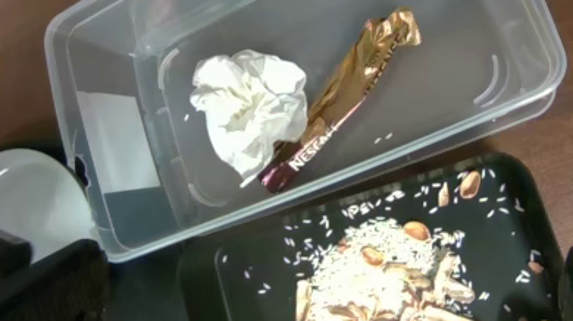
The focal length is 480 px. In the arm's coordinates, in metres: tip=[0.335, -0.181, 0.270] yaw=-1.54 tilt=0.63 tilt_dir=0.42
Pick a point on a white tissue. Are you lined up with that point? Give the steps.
White tissue: at (249, 96)
Going straight down, the gripper lands at: (429, 191)
Offset right in the image ≈ -0.127 m
Offset up in the image ≈ 0.070 m
Image right, in the arm's axes = (cos(yaw), sin(yaw)) = (cos(-1.54), sin(-1.54)) = (0.031, -1.000)
Image up, in the arm's axes = (-sin(yaw), cos(yaw)) = (1.000, 0.031)
Move = offset right * image right + offset up * image up = -0.127 * (0.031, -1.000) + 0.070 * (1.000, 0.031) = (0.066, 0.129) m
Target = tip + move = (0.335, -0.181) + (0.066, 0.129) = (0.401, -0.052) m
Length of the move = sqrt(0.066^2 + 0.129^2) = 0.145 m
Lined up (within 0.02 m)? 0.145 >= 0.02, so no
